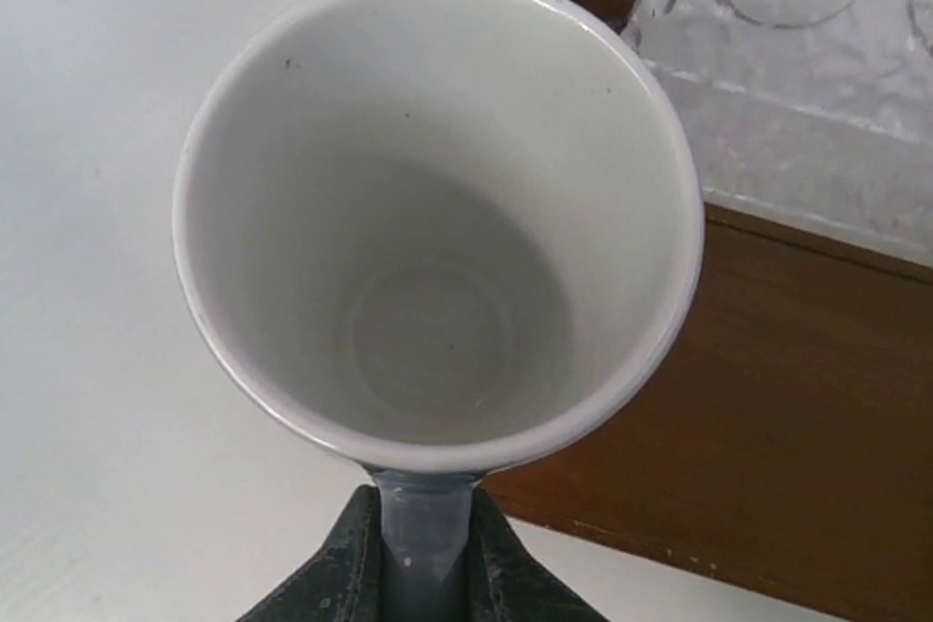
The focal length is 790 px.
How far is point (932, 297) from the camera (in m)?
0.215
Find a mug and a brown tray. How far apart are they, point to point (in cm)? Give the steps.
Mug: at (437, 197), depth: about 13.3 cm
Brown tray: at (886, 446), depth: about 21.2 cm
Difference in the image plane: about 13.1 cm
Depth difference = 21.2 - 13.3 = 7.9 cm
Straight-line distance = sqrt(difference in the image plane^2 + depth difference^2) = sqrt(13.1^2 + 7.9^2) = 15.3 cm
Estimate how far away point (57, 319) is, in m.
0.250
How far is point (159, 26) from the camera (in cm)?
25.9
